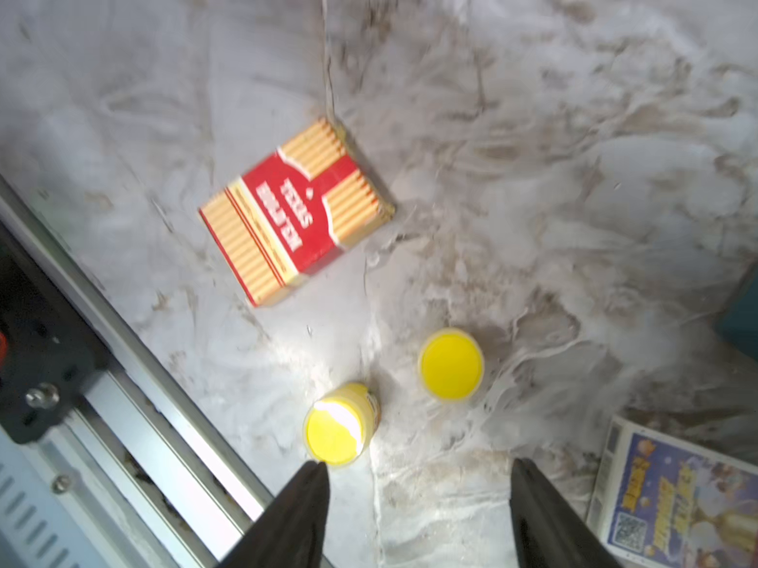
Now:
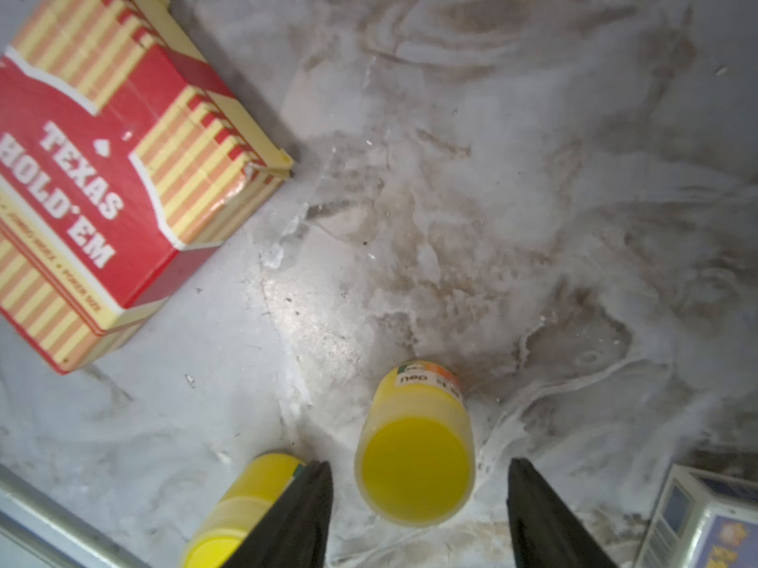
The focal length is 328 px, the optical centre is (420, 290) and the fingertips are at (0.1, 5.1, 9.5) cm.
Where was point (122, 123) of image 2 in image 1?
[322, 183]
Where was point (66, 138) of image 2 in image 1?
[293, 188]
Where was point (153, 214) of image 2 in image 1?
[327, 226]
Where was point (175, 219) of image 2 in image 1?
[338, 229]
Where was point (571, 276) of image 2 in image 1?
[542, 285]
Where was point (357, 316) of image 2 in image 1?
[417, 298]
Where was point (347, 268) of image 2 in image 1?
[414, 270]
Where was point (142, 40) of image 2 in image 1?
[341, 150]
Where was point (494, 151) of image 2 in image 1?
[500, 215]
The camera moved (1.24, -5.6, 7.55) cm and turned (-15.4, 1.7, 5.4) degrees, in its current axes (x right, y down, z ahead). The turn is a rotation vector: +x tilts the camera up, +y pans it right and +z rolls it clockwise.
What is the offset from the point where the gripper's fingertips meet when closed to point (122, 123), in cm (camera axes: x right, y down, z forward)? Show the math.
In image 1: (322, 183)
Lens distortion: small
Without the rotation = (322, 183) rotated by (15.4, -1.7, -5.4) degrees = (281, 84)
Disparity in x = 281 - 122 = 159 px
Pixels from centre = 281 - 420 = -139 px
Depth = (focal length * move right - pixels from centre * move ahead) / disparity = (328 * 1.24 - (-139) * 7.55) / 159 = (406.72 - (-1049.45)) / 159 = 1456.17 / 159 = 9.2 cm
Right of the camera ≈ -8.4 cm
Down from the camera ≈ -4.4 cm
Offset = (right, down, depth) - fingertips = (-8.4, -4.4, 9.2) - (0.1, 5.1, 9.5) = (-8.5, -9.5, -0.3) cm
If I closed now, would that point be between the fingertips? no
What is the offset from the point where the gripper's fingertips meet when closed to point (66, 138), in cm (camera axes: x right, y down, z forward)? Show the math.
In image 1: (293, 188)
Lens distortion: small
Without the rotation = (293, 188) rotated by (15.4, -1.7, -5.4) degrees = (249, 93)
Disparity in x = 249 - 66 = 183 px
Pixels from centre = 249 - 420 = -171 px
Depth = (focal length * move right - pixels from centre * move ahead) / disparity = (328 * 1.24 - (-171) * 7.55) / 183 = (406.72 - (-1291.05)) / 183 = 1697.77 / 183 = 9.3 cm
Right of the camera ≈ -10.0 cm
Down from the camera ≈ -4.0 cm
Offset = (right, down, depth) - fingertips = (-10.0, -4.0, 9.3) - (0.1, 5.1, 9.5) = (-10.1, -9.1, -0.2) cm
If I closed now, would that point be between the fingertips? no
